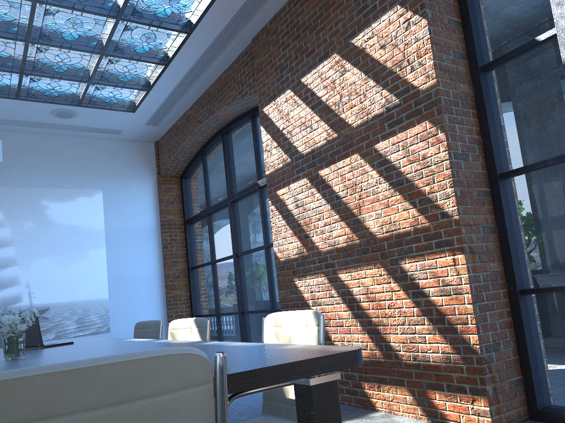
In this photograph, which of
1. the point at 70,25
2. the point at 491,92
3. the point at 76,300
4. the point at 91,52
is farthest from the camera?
the point at 76,300

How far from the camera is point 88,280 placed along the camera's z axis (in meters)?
7.77

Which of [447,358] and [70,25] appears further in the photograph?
[70,25]

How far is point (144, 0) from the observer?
15.7ft

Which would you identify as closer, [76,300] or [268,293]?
[268,293]

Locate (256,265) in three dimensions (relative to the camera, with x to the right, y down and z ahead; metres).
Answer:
(-0.35, 0.47, 6.65)

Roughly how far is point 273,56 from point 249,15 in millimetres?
490

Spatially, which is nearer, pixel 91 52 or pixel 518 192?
pixel 518 192

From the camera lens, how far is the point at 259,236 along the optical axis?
6570 millimetres

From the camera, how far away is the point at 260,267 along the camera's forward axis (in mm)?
6573

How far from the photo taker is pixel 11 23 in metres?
4.92

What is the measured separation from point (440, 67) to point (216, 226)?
4.91 metres

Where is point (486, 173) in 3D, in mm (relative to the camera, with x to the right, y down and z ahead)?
(1477, -415, 3543)

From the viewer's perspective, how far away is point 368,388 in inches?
161

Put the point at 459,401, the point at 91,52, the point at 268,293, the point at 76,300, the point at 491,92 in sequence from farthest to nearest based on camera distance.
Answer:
1. the point at 76,300
2. the point at 268,293
3. the point at 91,52
4. the point at 491,92
5. the point at 459,401

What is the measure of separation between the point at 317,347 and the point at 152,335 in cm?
337

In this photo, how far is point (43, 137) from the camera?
7789mm

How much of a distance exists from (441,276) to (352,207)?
3.52ft

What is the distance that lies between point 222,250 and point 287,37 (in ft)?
11.7

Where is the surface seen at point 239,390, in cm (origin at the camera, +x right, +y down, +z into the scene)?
(-11, 42, 127)

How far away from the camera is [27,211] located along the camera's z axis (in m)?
7.48

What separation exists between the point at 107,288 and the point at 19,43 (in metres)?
3.95

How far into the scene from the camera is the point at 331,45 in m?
4.41
